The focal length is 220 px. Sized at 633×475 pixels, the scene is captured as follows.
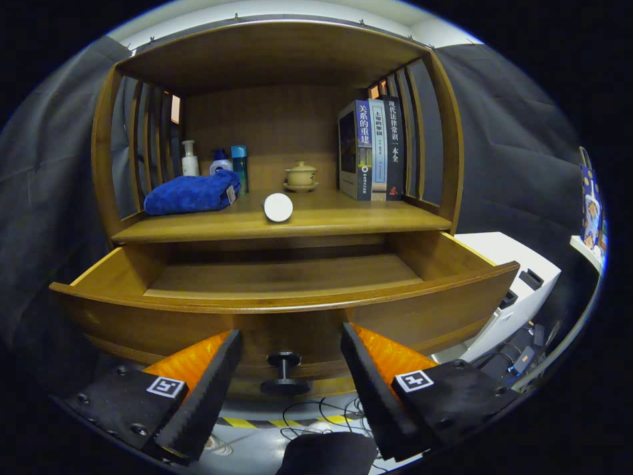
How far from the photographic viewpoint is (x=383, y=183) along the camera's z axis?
42.6 cm

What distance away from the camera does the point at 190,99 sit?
437 mm

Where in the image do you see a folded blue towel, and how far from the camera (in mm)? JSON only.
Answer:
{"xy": [193, 192], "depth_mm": 337}

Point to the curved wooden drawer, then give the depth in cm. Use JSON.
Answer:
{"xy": [283, 310], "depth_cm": 12.1}

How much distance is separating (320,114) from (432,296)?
1.959ft

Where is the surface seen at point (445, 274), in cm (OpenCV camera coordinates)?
(19.6, 6.0, 28.4)

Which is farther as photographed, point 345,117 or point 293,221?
point 345,117

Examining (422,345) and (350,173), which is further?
(350,173)

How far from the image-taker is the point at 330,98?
1.684 feet

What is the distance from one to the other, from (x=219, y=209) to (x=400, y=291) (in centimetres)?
33.3

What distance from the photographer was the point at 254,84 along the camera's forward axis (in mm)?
454

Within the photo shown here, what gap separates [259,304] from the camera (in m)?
0.123

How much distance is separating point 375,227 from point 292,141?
412 millimetres

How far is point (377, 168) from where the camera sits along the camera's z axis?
1.350ft

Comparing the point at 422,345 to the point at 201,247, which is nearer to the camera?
the point at 422,345

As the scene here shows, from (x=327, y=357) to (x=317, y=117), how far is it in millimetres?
627

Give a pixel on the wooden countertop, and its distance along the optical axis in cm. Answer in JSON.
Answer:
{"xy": [323, 223], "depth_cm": 28.2}

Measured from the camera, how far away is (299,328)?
0.424 ft

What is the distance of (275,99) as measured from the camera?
49.1cm

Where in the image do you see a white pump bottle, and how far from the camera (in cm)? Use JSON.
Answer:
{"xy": [189, 159], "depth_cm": 46.8}

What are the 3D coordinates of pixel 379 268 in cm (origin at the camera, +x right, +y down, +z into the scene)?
(12.1, 6.6, 39.8)

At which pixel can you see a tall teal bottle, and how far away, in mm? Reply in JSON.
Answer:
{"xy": [239, 163], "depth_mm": 491}

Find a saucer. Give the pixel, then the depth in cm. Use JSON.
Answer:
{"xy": [301, 188], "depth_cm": 50.8}
